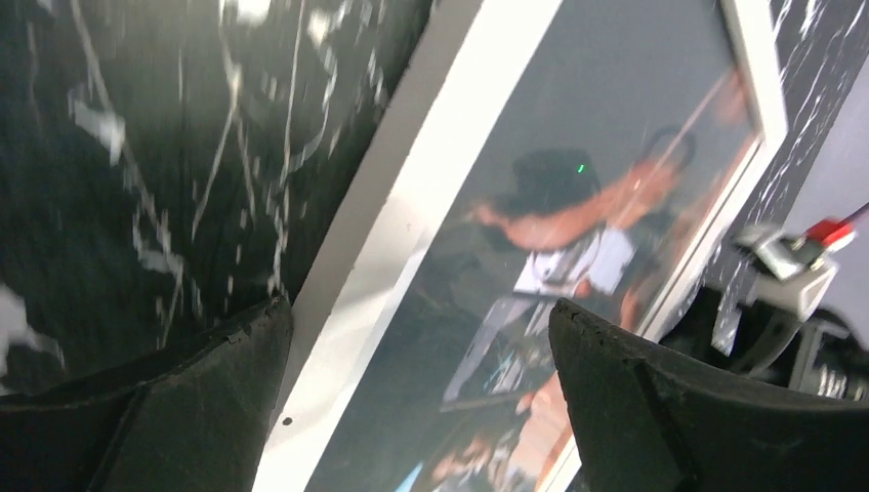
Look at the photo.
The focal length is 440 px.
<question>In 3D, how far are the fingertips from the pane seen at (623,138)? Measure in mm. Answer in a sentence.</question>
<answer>Measured at the fingertips, my distance to the pane seen at (623,138) is 148 mm.</answer>
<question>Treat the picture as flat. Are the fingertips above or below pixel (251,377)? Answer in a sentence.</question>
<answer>The fingertips appear above pixel (251,377) in the picture.</answer>
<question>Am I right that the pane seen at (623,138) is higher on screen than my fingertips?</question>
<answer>Yes.</answer>
